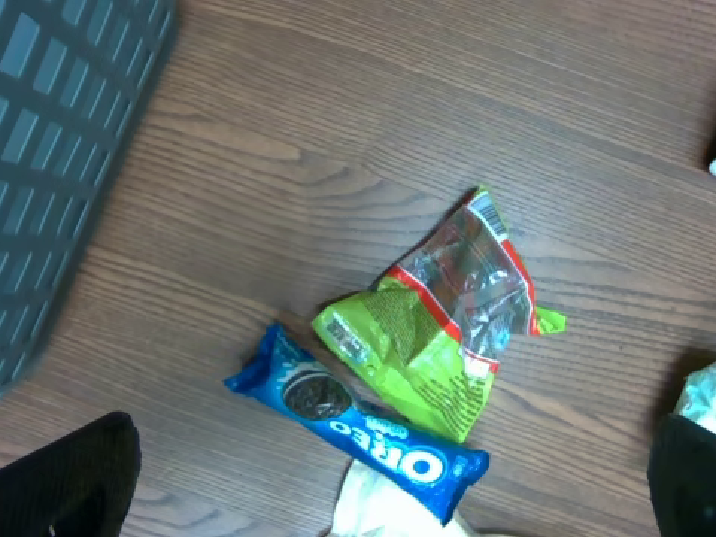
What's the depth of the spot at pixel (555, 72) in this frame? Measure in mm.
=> Roughly 379 millimetres.
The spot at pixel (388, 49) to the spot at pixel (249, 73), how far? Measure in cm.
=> Roughly 11.0 centimetres.
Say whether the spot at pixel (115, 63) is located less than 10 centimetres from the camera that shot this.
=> No.
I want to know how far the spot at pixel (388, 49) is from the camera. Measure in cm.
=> Roughly 38.0 centimetres.
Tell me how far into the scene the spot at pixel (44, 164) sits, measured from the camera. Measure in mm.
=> Roughly 265 millimetres.
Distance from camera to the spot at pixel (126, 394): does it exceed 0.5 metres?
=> No.
